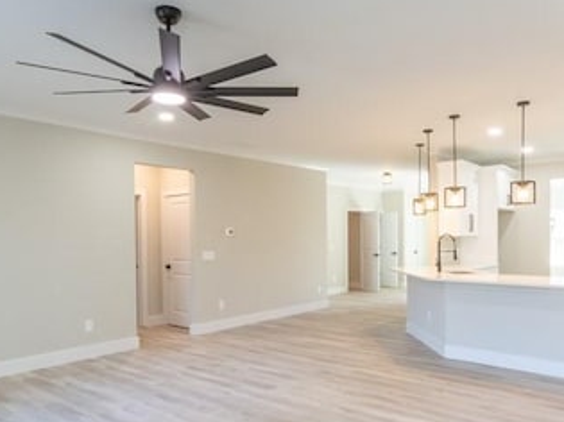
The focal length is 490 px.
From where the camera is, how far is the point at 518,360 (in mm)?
4848

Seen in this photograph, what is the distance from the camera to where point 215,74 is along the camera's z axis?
2.95 m

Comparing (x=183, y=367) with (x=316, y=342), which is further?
(x=316, y=342)

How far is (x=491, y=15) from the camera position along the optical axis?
2.94m

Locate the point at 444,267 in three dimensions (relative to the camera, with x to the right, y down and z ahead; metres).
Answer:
(2.65, 0.93, 7.79)

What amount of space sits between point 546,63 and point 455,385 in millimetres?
2837

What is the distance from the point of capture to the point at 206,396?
4.29 metres

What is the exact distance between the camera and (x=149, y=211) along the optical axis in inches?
310

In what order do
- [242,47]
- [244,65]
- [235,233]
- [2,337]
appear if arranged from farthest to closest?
[235,233]
[2,337]
[242,47]
[244,65]

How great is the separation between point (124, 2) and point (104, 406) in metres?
3.14

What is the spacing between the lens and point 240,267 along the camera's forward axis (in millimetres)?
7681

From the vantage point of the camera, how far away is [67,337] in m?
5.57

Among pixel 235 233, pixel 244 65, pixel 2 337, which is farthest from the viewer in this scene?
pixel 235 233

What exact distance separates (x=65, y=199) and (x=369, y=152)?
4342 mm

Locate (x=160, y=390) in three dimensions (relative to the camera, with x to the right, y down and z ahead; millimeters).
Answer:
(-1125, 1683, 4466)

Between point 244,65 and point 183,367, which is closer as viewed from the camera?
point 244,65

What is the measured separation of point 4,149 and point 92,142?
3.22 feet

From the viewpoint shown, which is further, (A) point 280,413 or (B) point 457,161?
(B) point 457,161

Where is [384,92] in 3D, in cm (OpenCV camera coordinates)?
(93, -106, 446)

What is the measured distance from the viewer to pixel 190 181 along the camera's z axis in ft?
23.2

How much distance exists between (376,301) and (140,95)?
681cm

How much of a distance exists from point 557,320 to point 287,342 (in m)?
3.20

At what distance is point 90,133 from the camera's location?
5.92m
